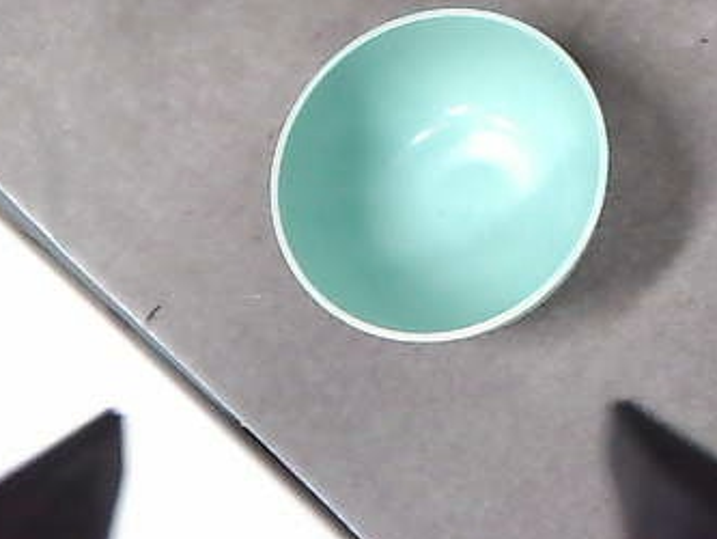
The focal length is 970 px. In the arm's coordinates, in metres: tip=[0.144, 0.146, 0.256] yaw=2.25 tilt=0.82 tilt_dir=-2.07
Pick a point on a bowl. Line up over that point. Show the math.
Bowl: at (440, 173)
Going straight down, the gripper lands at: (627, 529)
Offset right in the picture ≈ -0.060 m
Offset up in the picture ≈ 0.136 m
Picture right, in the arm's axes = (cos(yaw), sin(yaw)) = (cos(2.25), sin(2.25)) = (-0.628, 0.778)
Picture up, in the arm's axes = (-sin(yaw), cos(yaw)) = (-0.778, -0.628)
Move = offset right × picture right + offset up × picture up = -0.060 × (-0.628, 0.778) + 0.136 × (-0.778, -0.628) = (-0.068, -0.132) m
New position = tip + move = (0.144, 0.146) + (-0.068, -0.132) = (0.076, 0.014) m
Length of the move = √((-0.068)² + (-0.132)²) = 0.148 m
Lined up to begin with (within 0.02 m)? 0.148 ≥ 0.02, so no
